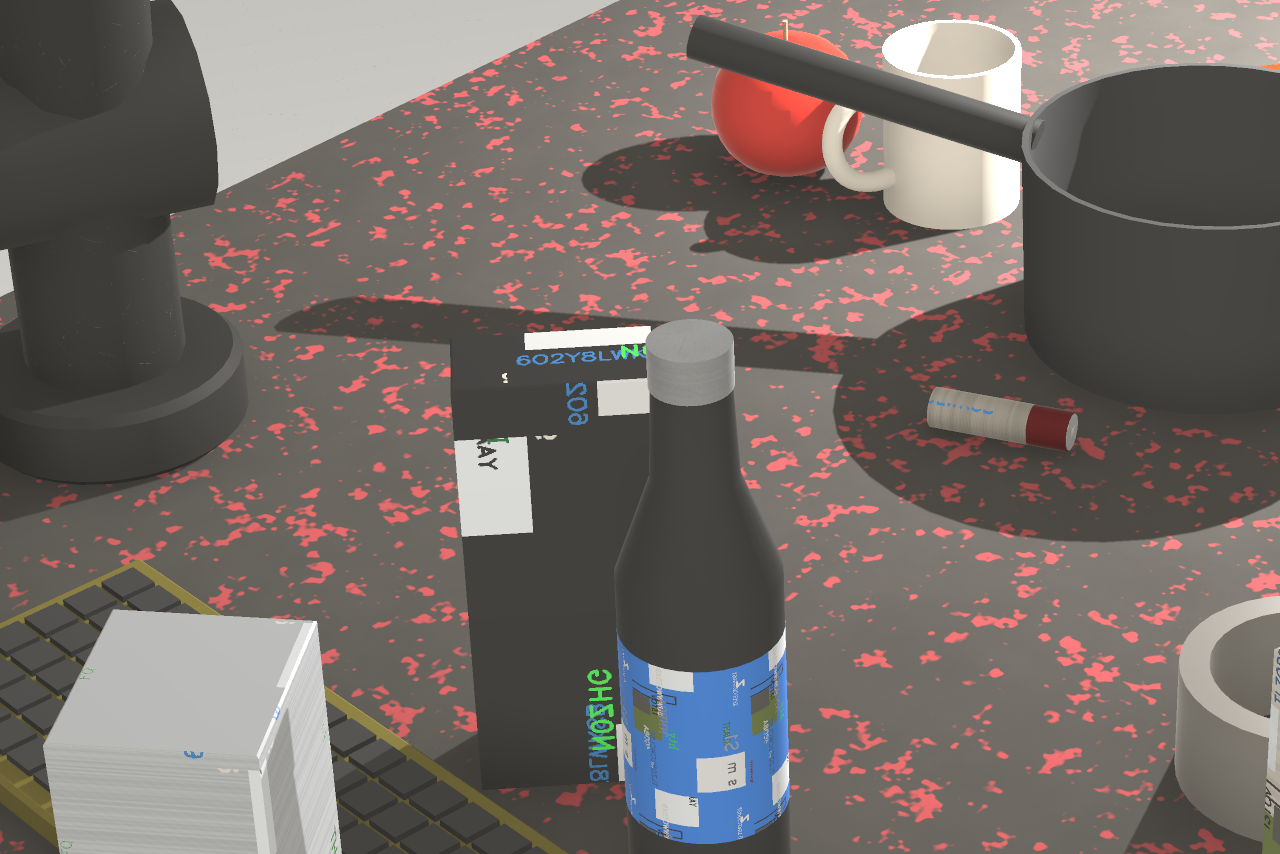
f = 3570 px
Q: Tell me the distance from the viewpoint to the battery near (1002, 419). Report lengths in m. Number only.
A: 1.58
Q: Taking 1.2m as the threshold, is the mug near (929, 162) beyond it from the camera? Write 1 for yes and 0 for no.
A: 1
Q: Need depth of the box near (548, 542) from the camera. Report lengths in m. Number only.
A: 1.33
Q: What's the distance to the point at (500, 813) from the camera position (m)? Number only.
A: 1.35
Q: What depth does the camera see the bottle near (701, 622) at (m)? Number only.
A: 1.23
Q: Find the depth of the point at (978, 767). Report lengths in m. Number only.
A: 1.38
